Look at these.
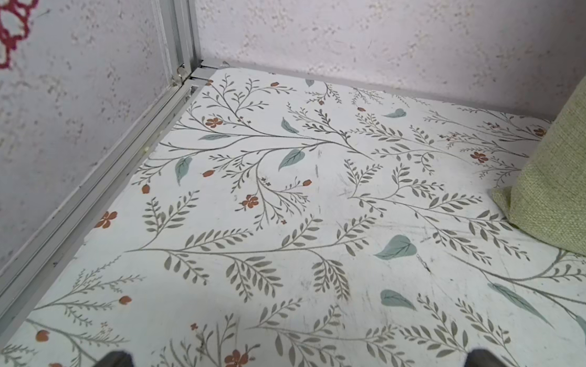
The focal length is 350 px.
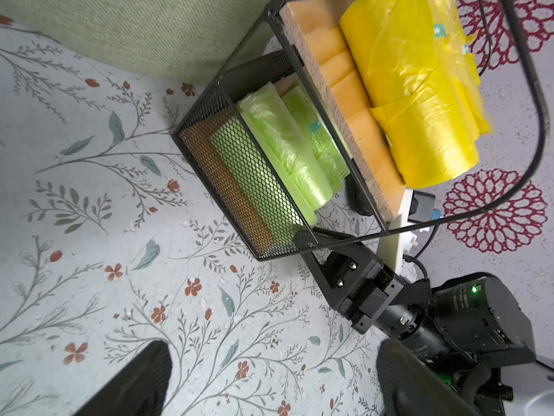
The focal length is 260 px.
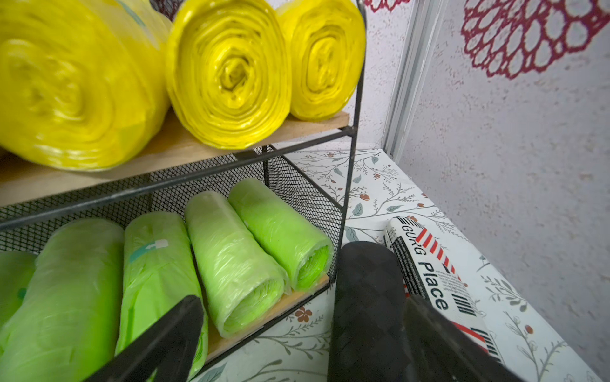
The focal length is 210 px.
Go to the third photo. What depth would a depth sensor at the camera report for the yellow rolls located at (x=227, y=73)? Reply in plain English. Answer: It's 7.8 cm away.
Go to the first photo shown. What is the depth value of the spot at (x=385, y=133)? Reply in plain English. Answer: Roughly 35.0 cm.
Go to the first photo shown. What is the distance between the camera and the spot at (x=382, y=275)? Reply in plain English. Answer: I'd estimate 24.2 cm.
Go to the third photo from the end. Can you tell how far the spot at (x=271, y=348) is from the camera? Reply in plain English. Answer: Roughly 20.9 cm.
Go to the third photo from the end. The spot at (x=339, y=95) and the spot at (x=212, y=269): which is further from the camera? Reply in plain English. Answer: The spot at (x=339, y=95) is the farther one.
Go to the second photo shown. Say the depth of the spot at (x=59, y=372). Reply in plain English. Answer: About 17.0 cm.
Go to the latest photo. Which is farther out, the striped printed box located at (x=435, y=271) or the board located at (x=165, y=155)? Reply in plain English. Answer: It's the striped printed box.
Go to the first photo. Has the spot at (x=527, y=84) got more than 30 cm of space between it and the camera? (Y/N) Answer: Y
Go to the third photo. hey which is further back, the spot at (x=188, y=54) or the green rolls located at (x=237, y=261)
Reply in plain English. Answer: The farther one is the green rolls located at (x=237, y=261).
